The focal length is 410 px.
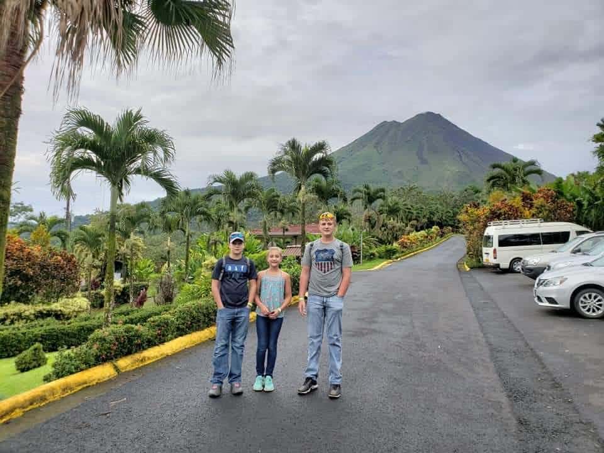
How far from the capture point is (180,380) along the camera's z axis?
4672mm

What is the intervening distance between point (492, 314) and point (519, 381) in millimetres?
4382

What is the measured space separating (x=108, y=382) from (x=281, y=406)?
2221 millimetres

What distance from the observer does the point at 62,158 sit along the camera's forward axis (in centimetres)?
766

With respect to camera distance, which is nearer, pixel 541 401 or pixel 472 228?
pixel 541 401

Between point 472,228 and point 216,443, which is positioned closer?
point 216,443

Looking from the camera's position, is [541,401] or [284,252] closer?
[541,401]

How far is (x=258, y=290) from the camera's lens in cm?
434

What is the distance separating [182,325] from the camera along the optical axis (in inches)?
256

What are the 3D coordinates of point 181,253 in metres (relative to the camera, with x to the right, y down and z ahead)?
(-13.35, 3.03, 44.94)

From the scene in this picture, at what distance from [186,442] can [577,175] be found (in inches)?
1023

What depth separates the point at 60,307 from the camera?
13914mm

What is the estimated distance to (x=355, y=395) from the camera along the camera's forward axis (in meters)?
4.10

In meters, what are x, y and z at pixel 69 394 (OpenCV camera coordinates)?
(-2.49, 1.80, 4.35)

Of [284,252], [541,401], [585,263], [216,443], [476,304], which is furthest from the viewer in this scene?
[284,252]

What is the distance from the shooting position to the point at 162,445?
10.4 ft

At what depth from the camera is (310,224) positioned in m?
51.8

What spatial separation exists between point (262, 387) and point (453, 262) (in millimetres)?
23533

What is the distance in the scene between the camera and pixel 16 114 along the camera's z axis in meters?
3.72

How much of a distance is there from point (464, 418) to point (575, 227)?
16.6 m

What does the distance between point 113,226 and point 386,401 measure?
22.1 feet

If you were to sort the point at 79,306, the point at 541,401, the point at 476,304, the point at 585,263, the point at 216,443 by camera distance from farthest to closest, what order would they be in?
the point at 79,306
the point at 476,304
the point at 585,263
the point at 541,401
the point at 216,443

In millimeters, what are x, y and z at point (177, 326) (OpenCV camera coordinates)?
(-1973, 1575, 6406)
